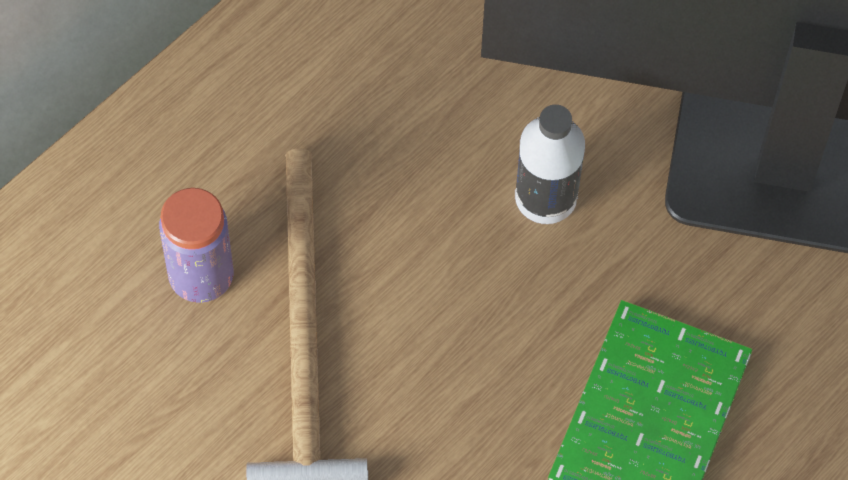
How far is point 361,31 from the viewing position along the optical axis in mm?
2660

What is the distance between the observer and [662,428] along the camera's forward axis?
2.473 meters

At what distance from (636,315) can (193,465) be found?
0.439 meters

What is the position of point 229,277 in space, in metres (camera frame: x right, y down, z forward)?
(-0.184, 0.035, 2.521)

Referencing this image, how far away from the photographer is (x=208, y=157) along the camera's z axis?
2.598 m

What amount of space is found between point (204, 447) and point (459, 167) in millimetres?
376

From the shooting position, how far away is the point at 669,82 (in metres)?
2.493

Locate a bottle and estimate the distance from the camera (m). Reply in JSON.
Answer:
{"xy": [550, 166], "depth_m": 2.468}

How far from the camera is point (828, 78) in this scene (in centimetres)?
237.7

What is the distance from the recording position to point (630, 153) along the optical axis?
102.60 inches

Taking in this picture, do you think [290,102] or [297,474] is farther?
[290,102]

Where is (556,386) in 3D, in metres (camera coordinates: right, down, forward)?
(0.124, 0.137, 2.502)

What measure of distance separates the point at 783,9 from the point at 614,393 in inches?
15.76

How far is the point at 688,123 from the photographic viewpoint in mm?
2610

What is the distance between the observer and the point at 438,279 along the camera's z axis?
254.7cm

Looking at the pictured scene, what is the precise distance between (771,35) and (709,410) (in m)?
0.358

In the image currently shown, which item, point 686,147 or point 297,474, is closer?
point 297,474
